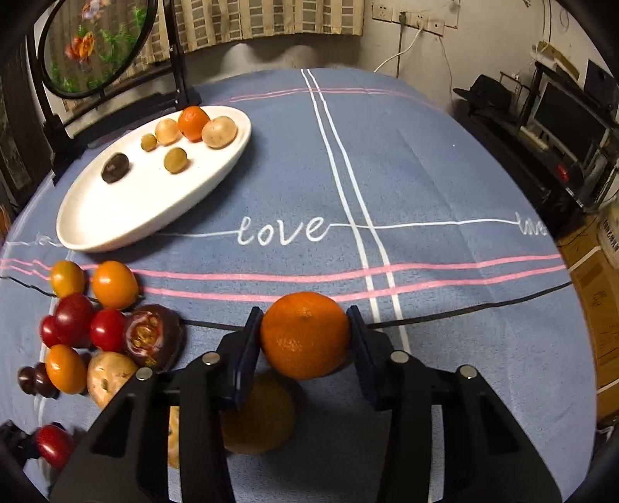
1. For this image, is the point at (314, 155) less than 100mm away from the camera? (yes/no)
no
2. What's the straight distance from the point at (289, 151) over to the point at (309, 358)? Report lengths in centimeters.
19.5
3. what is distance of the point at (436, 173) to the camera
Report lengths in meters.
0.197
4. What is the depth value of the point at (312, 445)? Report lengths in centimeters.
9.2
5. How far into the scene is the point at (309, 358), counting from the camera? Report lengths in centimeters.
9.5
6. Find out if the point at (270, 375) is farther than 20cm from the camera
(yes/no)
no
